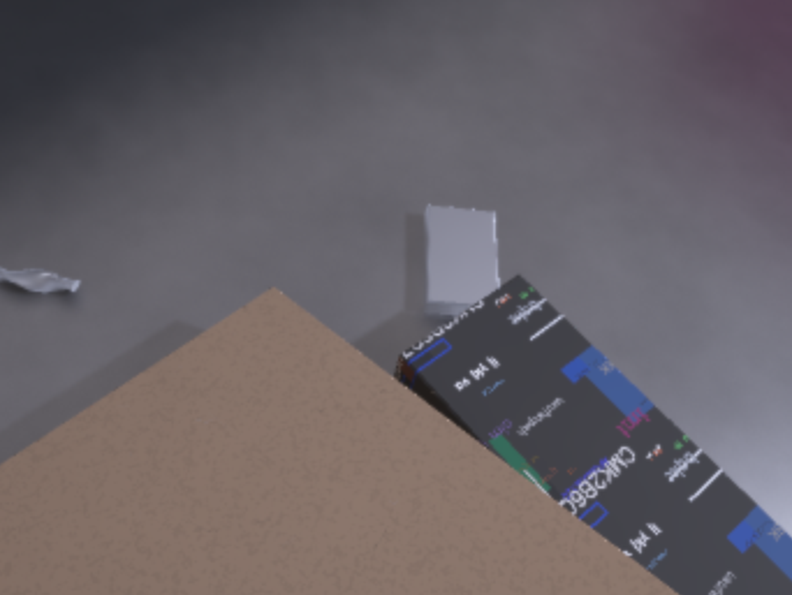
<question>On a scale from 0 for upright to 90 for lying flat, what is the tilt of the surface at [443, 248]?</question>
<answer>approximately 90 degrees</answer>
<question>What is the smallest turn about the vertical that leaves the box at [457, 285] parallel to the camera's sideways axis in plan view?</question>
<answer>approximately 89 degrees</answer>
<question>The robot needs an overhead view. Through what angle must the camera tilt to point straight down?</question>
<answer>approximately 35 degrees</answer>
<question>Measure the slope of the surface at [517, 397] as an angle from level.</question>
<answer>approximately 0 degrees</answer>
